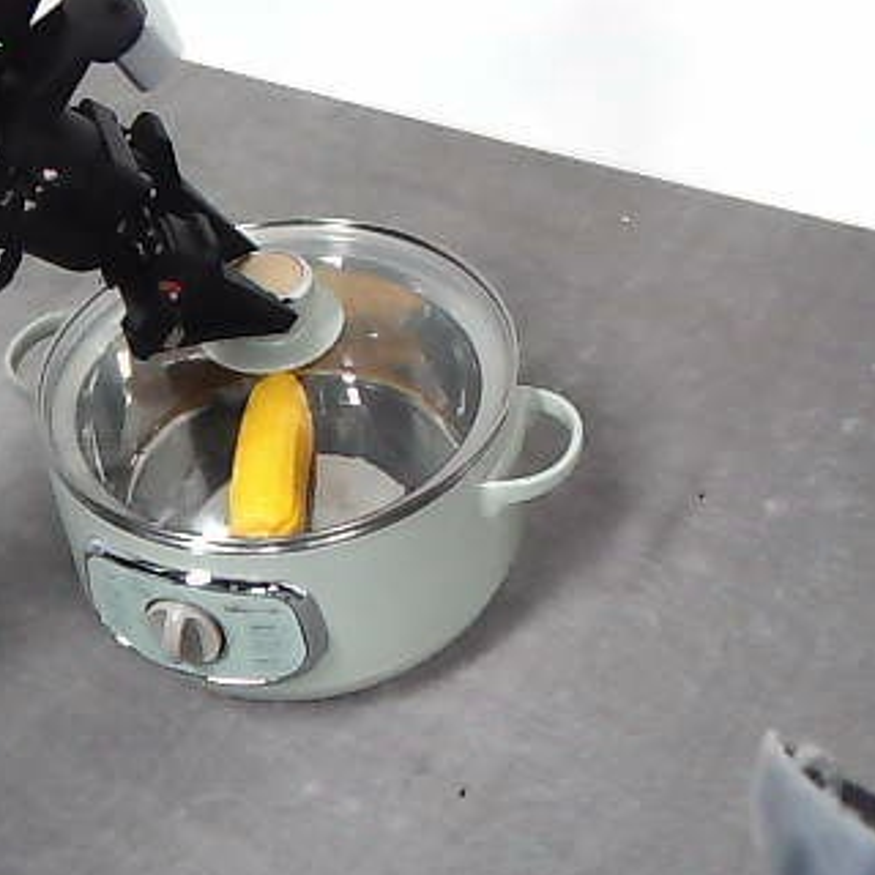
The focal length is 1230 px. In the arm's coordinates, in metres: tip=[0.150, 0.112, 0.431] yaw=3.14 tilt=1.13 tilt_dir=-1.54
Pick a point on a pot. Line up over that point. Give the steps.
Pot: at (318, 613)
Where the gripper would land: below the image
Offset right in the image: about -0.031 m
Offset up in the image: about 0.281 m
Image right, in the arm's axes = (cos(yaw), sin(yaw)) = (cos(3.14), sin(3.14)) = (-1.000, 0.002)
Image up, in the arm's axes = (-sin(yaw), cos(yaw)) = (-0.002, -1.000)
Move = offset right * image right + offset up * image up = -0.031 * (-1.000, 0.002) + 0.281 * (-0.002, -1.000) = (0.030, -0.281) m
Goal = tip + move = (0.150, 0.112) + (0.030, -0.281) = (0.180, -0.169) m
Distance to move = sqrt(0.030^2 + (-0.281)^2) = 0.283 m
Already lined up (within 0.02 m)? 0.283 >= 0.02, so no
